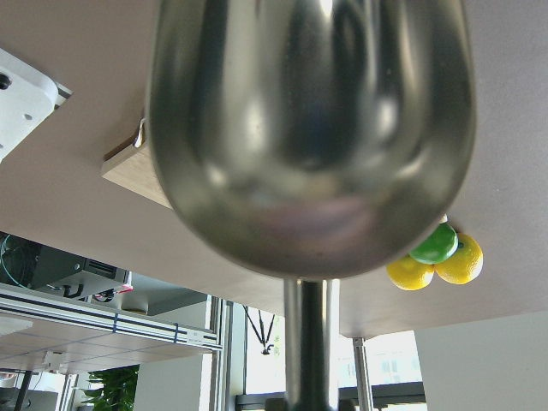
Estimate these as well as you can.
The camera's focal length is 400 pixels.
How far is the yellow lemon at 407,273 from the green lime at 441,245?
77 millimeters

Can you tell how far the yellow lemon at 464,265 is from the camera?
521 millimeters

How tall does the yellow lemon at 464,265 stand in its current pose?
60 millimeters

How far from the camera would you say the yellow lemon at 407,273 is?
555 millimeters

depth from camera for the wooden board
381 millimeters

